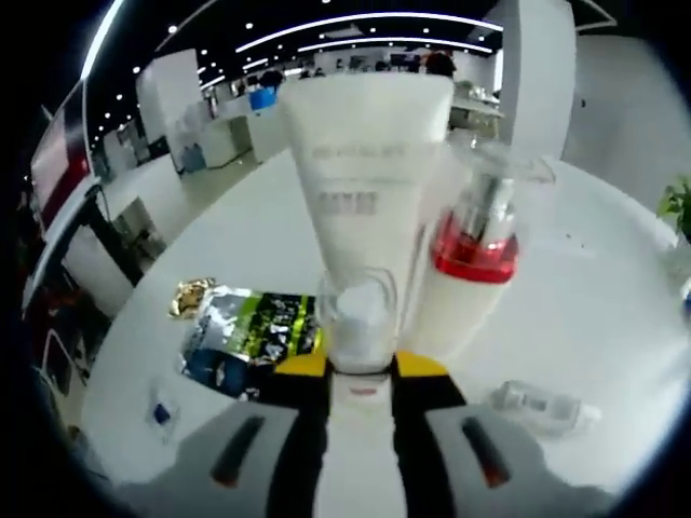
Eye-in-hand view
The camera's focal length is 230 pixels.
Along the viewing direction, how far away is point 260,119?

225.4 centimetres.

Please tell me the depth of point 238,365 as seen from the camera.

16.7 centimetres.

Tell which is farther away: point 185,301 or point 538,328.

Point 185,301.

Which is nearer to the camera, would you say: point 529,298 or point 315,358?

Point 315,358.

Calculate the distance from point 192,155 to point 185,301.

434.4 centimetres.

